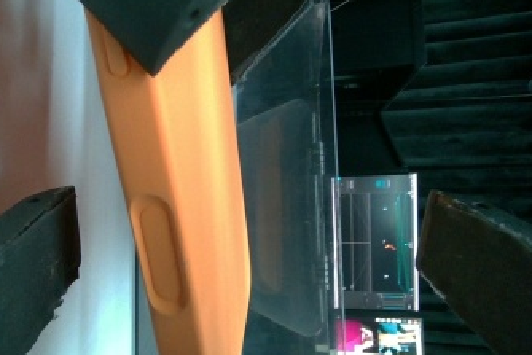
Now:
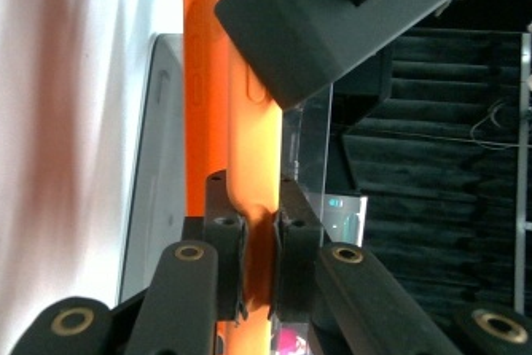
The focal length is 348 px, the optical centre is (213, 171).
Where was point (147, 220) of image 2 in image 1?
hidden
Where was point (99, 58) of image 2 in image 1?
[67, 62]
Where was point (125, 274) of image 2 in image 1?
[138, 285]
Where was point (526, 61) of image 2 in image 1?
out of view
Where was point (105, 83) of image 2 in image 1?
[80, 88]
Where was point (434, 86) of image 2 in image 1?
[477, 44]
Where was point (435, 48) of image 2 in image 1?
[473, 2]
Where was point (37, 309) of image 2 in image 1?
hidden
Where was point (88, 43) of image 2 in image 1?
[49, 48]
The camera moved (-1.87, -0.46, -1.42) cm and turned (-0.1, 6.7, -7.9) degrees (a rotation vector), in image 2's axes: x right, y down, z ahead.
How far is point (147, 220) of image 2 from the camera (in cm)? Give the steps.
Same point in image 1: hidden, so can't triangulate
Depth: about 21.0 cm
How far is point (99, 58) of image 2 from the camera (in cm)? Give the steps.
Same point in image 1: (67, 62)
Lens distortion: small
Without the rotation = (67, 62) rotated by (0.1, -6.7, 7.9) degrees = (34, 32)
Parallax in x = 34 - 99 = -65 px
Pixels from centre = 34 - 213 = -179 px
Depth = (focal length * move right - pixels from centre * move ahead) / parallax = (348 * (-1.87) - (-179) * (-1.42)) / (-65) = (-650.76 - 254.18) / (-65) = -904.94 / (-65) = 13.9 cm
